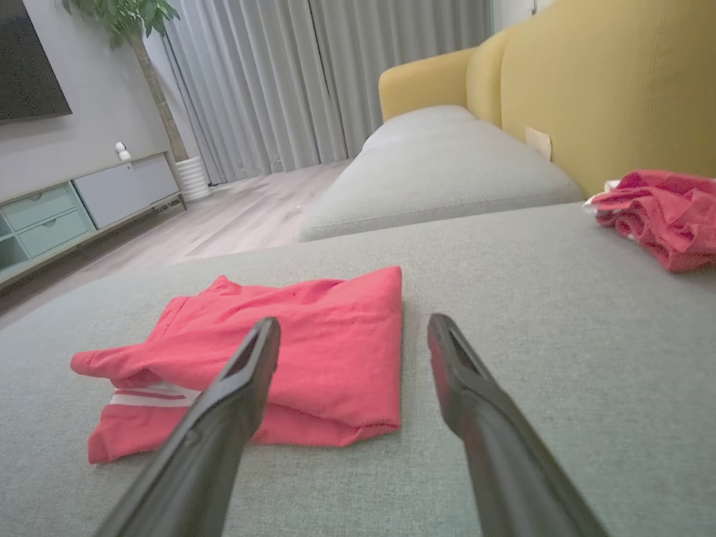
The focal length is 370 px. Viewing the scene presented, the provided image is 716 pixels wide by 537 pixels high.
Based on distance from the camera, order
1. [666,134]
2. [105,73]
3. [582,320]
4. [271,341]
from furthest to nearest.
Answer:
[105,73] → [666,134] → [582,320] → [271,341]

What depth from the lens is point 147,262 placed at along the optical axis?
77.49 inches

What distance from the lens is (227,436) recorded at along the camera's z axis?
0.069 metres

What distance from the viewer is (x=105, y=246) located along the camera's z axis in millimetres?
2541

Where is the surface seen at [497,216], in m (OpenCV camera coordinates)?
(0.172, -0.064, 0.465)

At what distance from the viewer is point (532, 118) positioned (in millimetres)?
1071

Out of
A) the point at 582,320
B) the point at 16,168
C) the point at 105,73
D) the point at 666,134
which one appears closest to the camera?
the point at 582,320

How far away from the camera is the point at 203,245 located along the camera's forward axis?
6.741 ft

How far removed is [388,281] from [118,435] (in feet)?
0.694

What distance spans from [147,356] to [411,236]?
0.313 m

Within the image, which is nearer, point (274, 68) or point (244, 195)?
point (244, 195)

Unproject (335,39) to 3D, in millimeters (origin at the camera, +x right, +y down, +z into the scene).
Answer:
(-209, -2083, 3472)

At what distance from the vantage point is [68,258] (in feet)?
7.900

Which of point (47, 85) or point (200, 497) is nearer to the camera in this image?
point (200, 497)

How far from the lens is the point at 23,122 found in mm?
2189

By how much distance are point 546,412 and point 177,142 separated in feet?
12.609

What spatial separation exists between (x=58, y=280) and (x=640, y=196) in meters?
2.601

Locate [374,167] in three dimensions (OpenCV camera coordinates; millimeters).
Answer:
(44, -266, 995)

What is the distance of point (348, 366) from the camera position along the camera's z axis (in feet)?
0.703

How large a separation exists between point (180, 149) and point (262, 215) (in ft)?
5.345

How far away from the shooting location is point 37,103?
2.216 m

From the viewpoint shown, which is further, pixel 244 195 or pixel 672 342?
pixel 244 195

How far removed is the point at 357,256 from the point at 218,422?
349 mm
